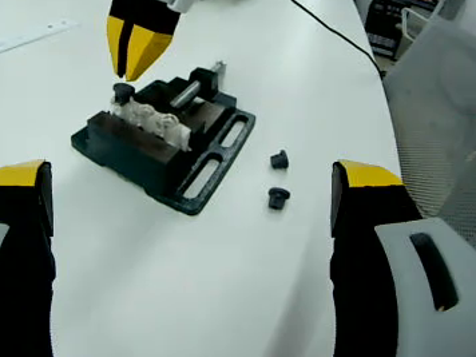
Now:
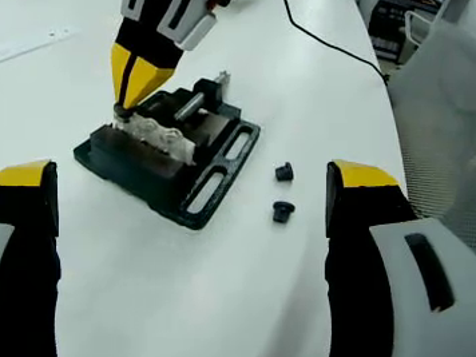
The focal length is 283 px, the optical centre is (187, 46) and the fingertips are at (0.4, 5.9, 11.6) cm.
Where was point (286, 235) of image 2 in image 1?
[282, 221]
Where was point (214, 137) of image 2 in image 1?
[210, 124]
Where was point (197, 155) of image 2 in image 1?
[192, 141]
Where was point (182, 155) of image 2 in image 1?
[178, 141]
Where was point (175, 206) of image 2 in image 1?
[171, 191]
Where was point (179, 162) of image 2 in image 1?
[175, 148]
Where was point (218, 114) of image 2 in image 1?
[214, 102]
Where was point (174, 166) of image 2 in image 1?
[170, 151]
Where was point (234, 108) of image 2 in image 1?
[230, 98]
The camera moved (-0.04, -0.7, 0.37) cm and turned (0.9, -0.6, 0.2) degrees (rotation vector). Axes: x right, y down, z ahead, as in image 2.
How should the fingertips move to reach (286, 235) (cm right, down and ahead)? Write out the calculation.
Match in image 1: (282, 221)
Lens distortion: too large to triangulate
Depth ≈ 17.6 cm
Right of the camera ≈ 7.8 cm
Down from the camera ≈ 14.8 cm
From the fingertips = (right, down, depth) - fingertips = (7.8, 14.8, 17.6) - (0.4, 5.9, 11.6) = (7.4, 8.9, 6.0) cm
Would the fingertips close on that exact spot? no
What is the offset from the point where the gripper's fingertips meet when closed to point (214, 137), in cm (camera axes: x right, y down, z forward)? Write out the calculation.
Match in image 1: (210, 124)
Lens distortion: small
Without the rotation = (210, 124) rotated by (-0.9, 0.6, -0.2) degrees = (213, 129)
Shift in y = 129 - 137 = -8 px, too small to triangulate
Depth ≈ 25.2 cm
Right of the camera ≈ 2.6 cm
Down from the camera ≈ 8.4 cm
From the fingertips = (right, down, depth) - fingertips = (2.6, 8.4, 25.2) - (0.4, 5.9, 11.6) = (2.2, 2.5, 13.6) cm
Would the fingertips close on that exact spot? no
